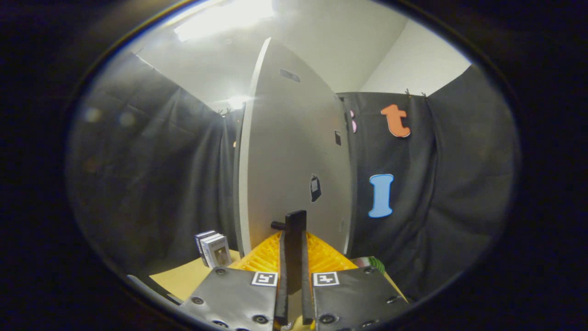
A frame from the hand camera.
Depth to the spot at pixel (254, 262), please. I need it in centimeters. 8.6 centimeters
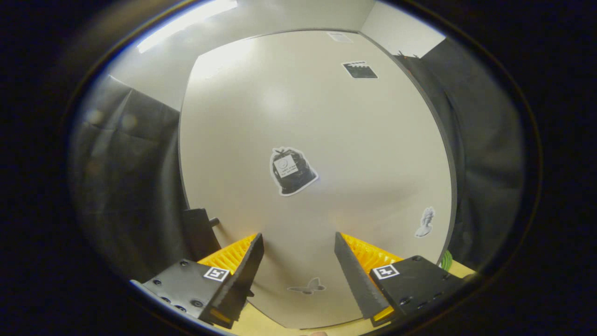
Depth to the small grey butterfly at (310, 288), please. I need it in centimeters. 13.3 centimeters
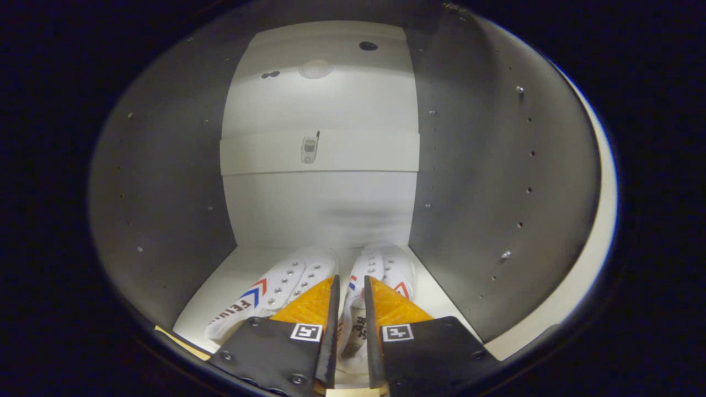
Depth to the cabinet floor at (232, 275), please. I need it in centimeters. 20.6 centimeters
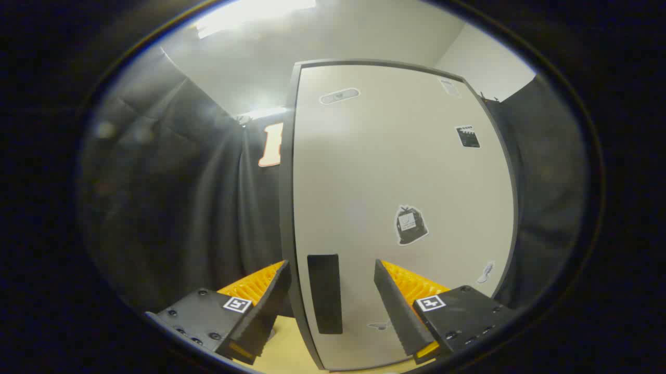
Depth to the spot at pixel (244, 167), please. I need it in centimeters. 88.8 centimeters
